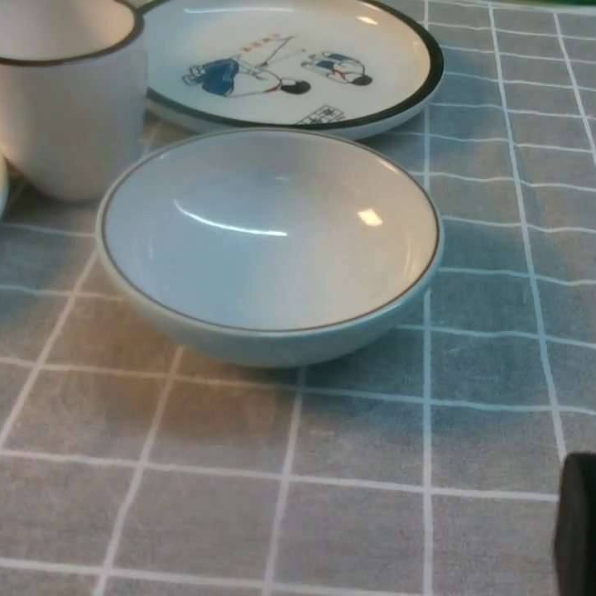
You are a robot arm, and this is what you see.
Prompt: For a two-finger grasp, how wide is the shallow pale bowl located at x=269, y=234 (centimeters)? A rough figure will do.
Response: ~12 cm

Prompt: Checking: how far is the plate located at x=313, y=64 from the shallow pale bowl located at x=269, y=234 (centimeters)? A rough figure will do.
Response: ~17 cm

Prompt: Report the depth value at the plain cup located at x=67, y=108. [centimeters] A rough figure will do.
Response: ~30 cm

